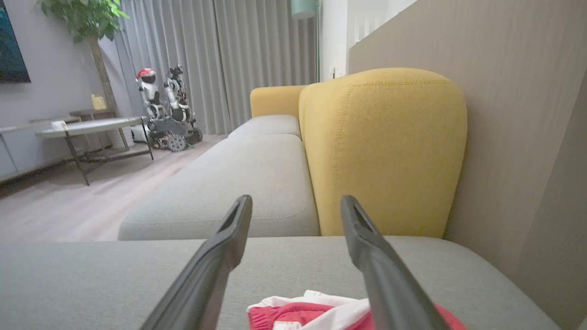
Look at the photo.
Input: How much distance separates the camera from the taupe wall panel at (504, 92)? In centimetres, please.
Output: 38.3 centimetres
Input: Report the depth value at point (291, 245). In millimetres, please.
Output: 432 millimetres
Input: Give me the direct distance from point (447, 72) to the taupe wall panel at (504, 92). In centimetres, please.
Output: 18.8 centimetres
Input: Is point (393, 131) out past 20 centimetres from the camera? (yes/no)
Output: yes
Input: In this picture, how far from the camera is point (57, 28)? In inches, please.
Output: 88.4 inches
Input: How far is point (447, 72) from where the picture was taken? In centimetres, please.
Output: 53.7 centimetres
